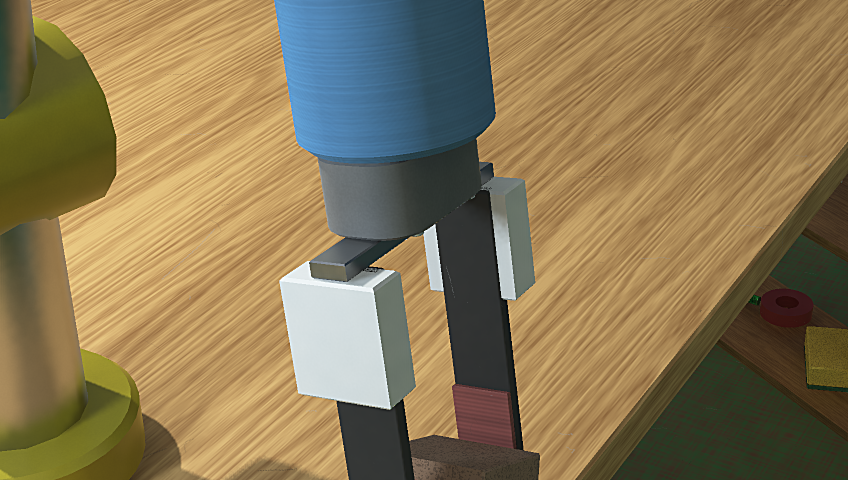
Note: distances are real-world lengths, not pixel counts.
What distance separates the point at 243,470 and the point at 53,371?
114mm

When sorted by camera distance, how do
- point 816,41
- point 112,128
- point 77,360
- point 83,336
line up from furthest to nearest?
point 816,41 → point 83,336 → point 77,360 → point 112,128

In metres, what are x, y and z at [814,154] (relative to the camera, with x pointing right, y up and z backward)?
(0.284, 0.062, -1.092)

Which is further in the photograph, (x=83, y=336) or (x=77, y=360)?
(x=83, y=336)

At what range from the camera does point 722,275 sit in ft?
3.11

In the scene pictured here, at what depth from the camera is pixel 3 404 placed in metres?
0.74

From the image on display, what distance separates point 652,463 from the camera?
72.14 inches

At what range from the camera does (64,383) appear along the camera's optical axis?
29.75 inches

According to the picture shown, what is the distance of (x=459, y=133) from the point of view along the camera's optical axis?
18.21 inches

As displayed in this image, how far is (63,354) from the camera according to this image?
75.0 cm

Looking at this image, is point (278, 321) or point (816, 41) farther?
point (816, 41)

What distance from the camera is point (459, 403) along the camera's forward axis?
56.0 centimetres

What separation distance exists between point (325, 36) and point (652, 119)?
2.396 ft

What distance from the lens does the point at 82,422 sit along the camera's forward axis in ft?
2.53

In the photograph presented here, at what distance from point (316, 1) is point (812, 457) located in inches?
59.74

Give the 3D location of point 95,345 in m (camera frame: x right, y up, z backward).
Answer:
(-0.196, -0.063, -0.896)

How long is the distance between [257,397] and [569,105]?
434 mm

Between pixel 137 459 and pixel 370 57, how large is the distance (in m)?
0.40

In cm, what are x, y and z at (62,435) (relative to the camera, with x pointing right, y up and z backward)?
(-18.3, -9.9, -76.2)

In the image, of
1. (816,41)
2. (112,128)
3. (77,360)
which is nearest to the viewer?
(112,128)

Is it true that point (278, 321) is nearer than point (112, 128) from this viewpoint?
No

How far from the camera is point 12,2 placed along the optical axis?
0.65 meters

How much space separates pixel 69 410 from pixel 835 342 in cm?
140.2
